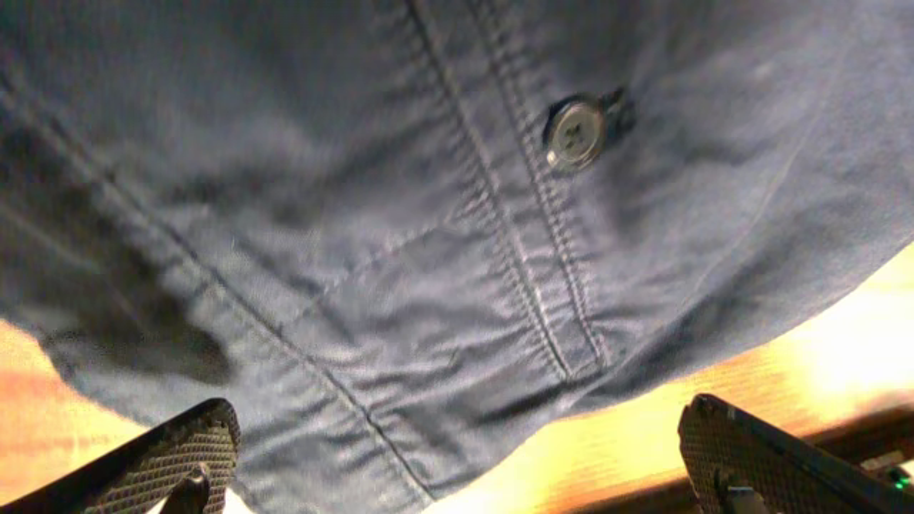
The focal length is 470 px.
| gripper lateral delta to the grey garment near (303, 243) | 3.1 centimetres left |
| jaw tips to the grey garment forward along the gripper's pointing direction | 1.5 centimetres |
| gripper-frame up/down to the grey garment | 3.3 centimetres up |
